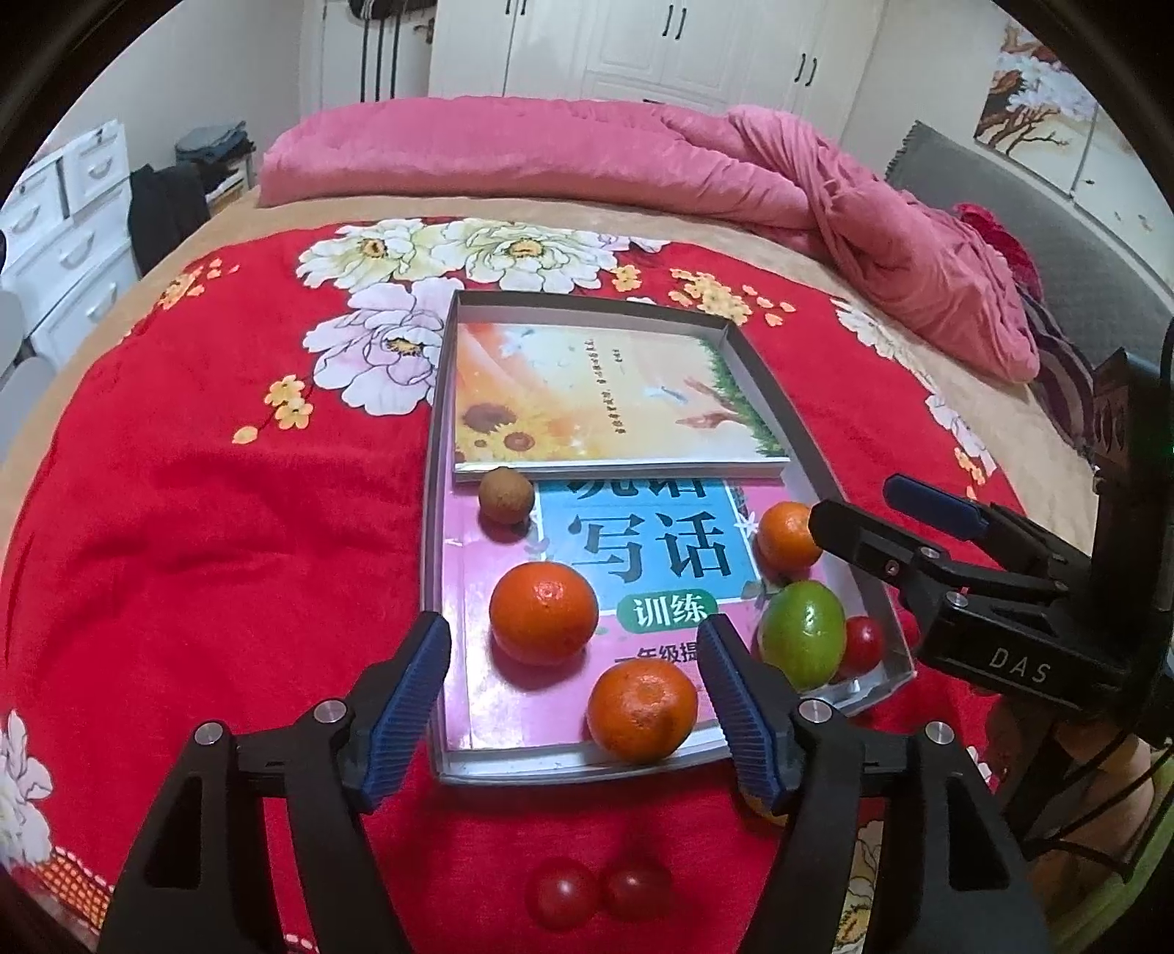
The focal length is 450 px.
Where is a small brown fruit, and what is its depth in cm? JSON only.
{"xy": [505, 494], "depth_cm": 20.2}
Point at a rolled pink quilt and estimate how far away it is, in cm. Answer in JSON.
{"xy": [587, 153], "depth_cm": 51.6}
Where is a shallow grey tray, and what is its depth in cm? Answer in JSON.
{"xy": [433, 514], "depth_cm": 19.3}
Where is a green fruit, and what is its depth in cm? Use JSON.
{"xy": [801, 633], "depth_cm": 17.2}
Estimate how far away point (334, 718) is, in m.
0.071
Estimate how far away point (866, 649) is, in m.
0.178
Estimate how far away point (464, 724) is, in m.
0.157
